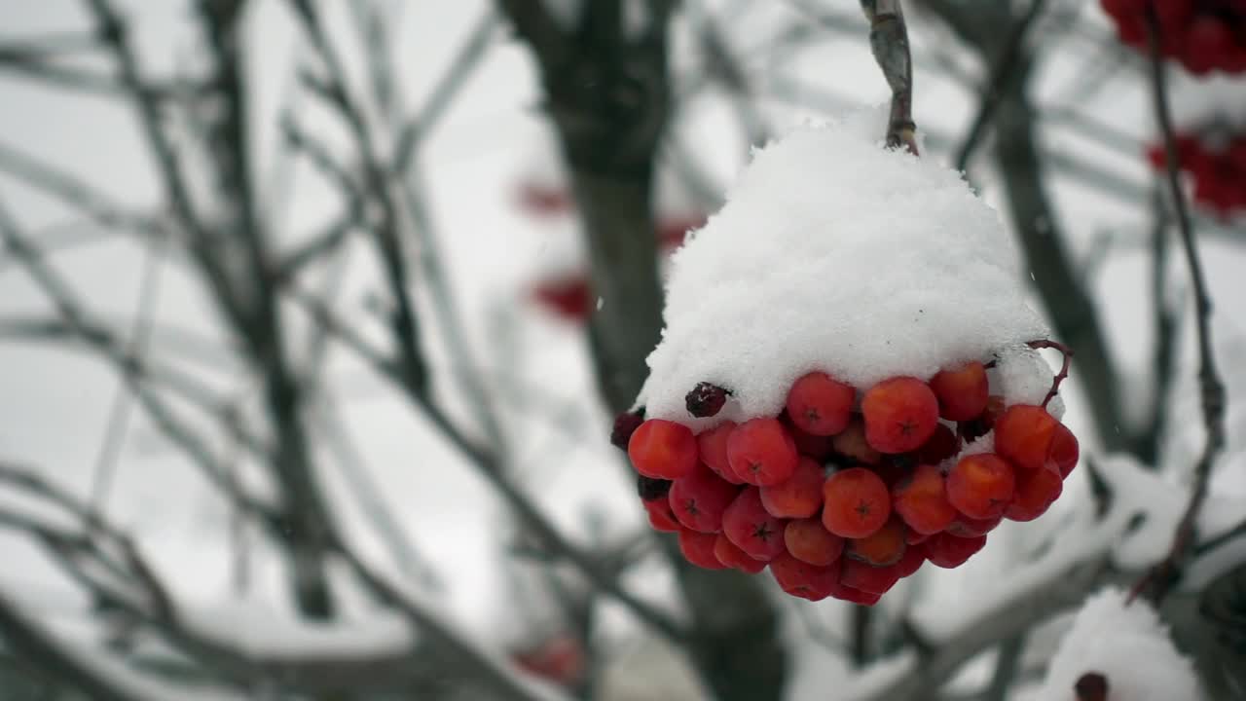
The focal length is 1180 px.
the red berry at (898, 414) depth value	5.6 inches
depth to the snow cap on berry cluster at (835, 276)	6.1 inches
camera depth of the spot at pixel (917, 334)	5.9 inches
